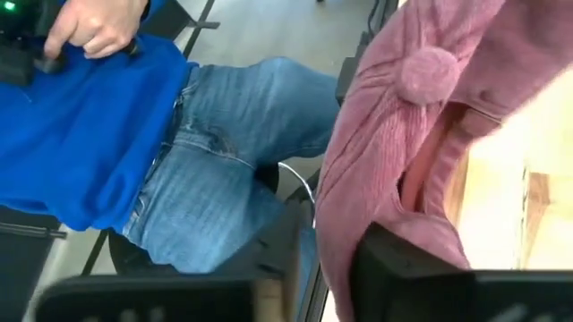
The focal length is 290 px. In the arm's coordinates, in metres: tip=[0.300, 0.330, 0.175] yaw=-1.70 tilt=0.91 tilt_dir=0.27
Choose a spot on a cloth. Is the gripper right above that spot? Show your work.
Cloth: at (462, 57)
Where the gripper would land: (394, 263)
Offset right in the image ≈ 0.054 m
Offset up in the image ≈ 0.028 m
Image right, in the arm's axes = (cos(yaw), sin(yaw)) = (cos(-1.70), sin(-1.70)) = (-0.129, -0.992)
Image up, in the arm's axes = (-sin(yaw), cos(yaw)) = (0.992, -0.129)
Move = offset right * image right + offset up * image up = 0.054 * (-0.129, -0.992) + 0.028 * (0.992, -0.129) = (0.021, -0.057) m
Goal = tip + move = (0.300, 0.330) + (0.021, -0.057) = (0.321, 0.273) m
Length of the move = sqrt(0.021^2 + (-0.057)^2) = 0.061 m
Lined up (within 0.02 m)? 0.061 >= 0.02, so no
